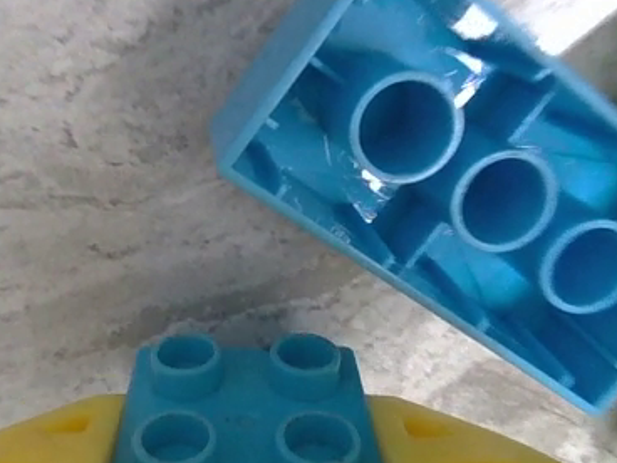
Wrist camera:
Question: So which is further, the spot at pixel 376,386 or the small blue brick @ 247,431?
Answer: the spot at pixel 376,386

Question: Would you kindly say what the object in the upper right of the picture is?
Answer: It is a blue toy building brick turned so that its hollow underside, with round tubes inside, is showing.

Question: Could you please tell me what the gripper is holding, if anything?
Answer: The gripper appears to be holding a blue toy building brick with round studs between its yellow fingers.

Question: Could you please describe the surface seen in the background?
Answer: It is a grey, mottled surface with streaks that look like stone or weathered wood.

